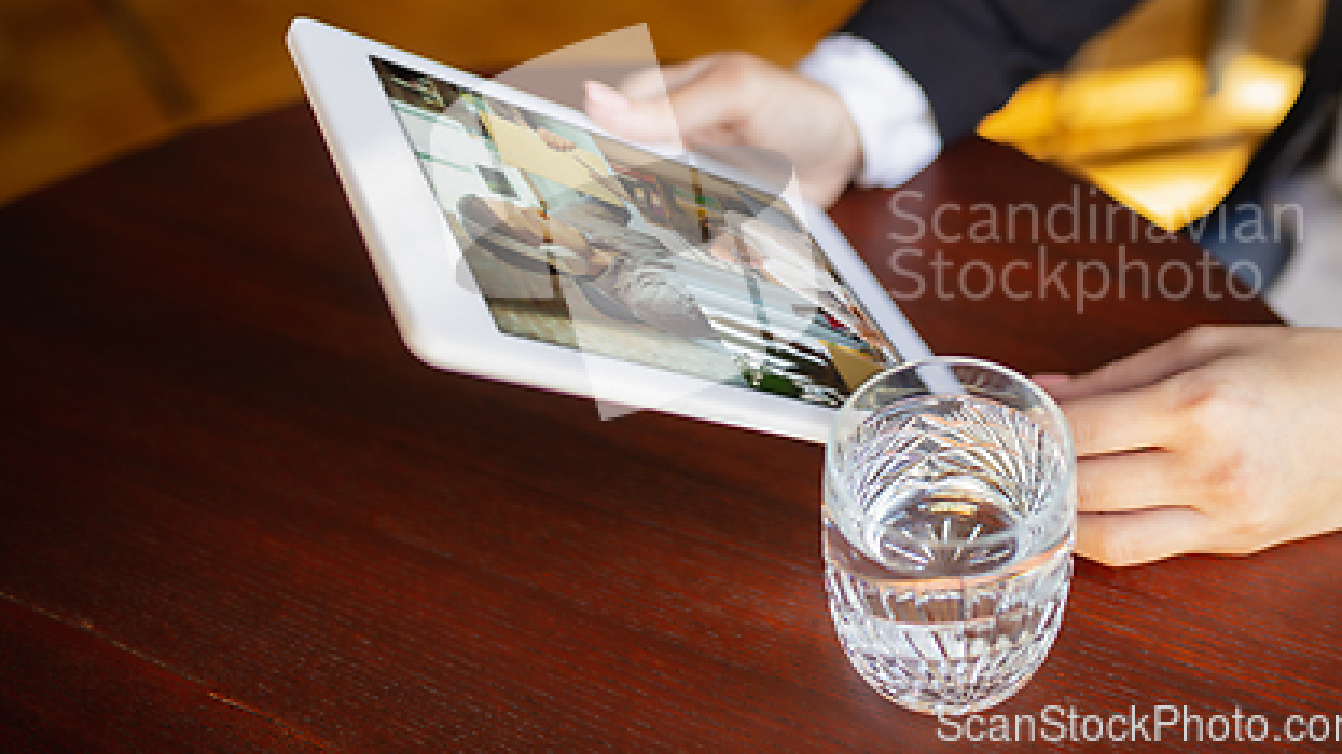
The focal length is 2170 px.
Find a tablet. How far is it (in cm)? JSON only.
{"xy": [593, 247], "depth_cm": 67.3}
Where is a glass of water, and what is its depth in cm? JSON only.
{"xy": [949, 532], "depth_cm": 63.9}
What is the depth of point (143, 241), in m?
0.83
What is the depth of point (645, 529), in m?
0.69
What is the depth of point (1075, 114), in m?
1.73
